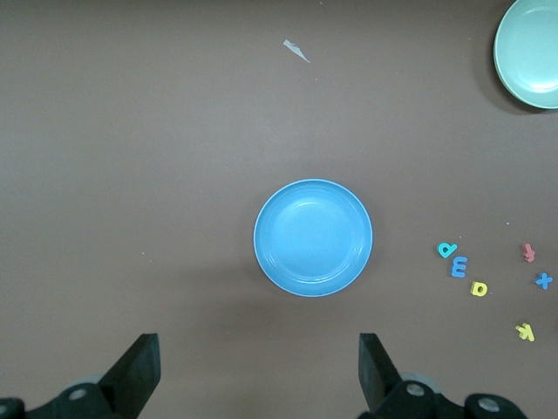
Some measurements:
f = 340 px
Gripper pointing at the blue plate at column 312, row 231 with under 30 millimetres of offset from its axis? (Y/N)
N

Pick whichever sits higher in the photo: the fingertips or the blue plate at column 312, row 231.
the blue plate at column 312, row 231

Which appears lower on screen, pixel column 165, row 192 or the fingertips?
the fingertips

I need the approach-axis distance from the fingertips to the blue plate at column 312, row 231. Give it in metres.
0.42 metres

